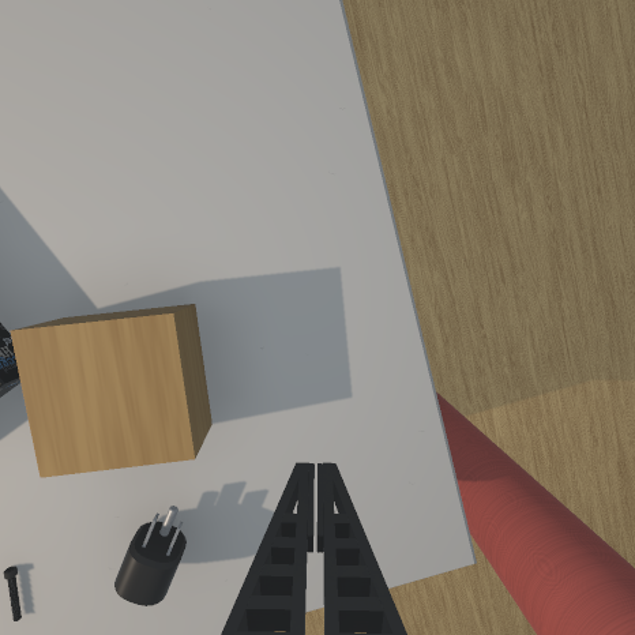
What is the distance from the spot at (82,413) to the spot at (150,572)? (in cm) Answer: ~8.8 centimeters
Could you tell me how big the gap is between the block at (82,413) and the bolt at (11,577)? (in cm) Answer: ~8.4 centimeters
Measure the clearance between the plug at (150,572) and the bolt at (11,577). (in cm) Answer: ~6.3 centimeters
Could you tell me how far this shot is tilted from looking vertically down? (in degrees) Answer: ~8°
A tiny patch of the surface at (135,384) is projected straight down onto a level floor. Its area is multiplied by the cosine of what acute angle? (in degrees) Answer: ~0°
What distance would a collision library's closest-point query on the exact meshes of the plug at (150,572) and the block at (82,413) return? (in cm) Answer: ~3.7 centimeters
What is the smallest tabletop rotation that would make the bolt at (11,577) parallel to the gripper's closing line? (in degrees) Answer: ~88°
